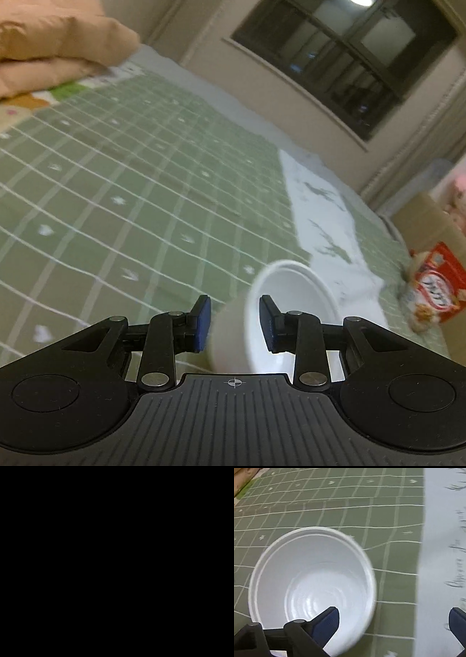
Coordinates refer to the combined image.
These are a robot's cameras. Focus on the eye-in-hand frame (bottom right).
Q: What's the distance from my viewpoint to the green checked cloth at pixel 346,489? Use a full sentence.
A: The distance between the lens and the green checked cloth at pixel 346,489 is 46 cm.
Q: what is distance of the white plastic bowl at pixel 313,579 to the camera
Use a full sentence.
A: Along the camera's viewing axis, the white plastic bowl at pixel 313,579 is 28 cm out.
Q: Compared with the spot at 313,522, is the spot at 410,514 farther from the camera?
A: nope
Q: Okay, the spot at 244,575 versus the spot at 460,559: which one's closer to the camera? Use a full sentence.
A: Of the spot at 244,575 and the spot at 460,559, the lower depth value goes to the spot at 460,559.
